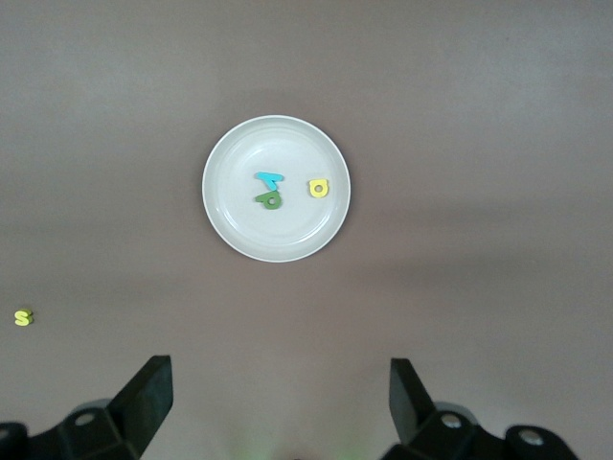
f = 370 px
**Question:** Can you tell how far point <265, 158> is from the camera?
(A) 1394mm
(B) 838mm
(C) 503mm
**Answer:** (C) 503mm

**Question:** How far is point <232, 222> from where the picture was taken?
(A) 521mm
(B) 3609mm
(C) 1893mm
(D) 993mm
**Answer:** (A) 521mm

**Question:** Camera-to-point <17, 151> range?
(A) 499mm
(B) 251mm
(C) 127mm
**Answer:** (A) 499mm

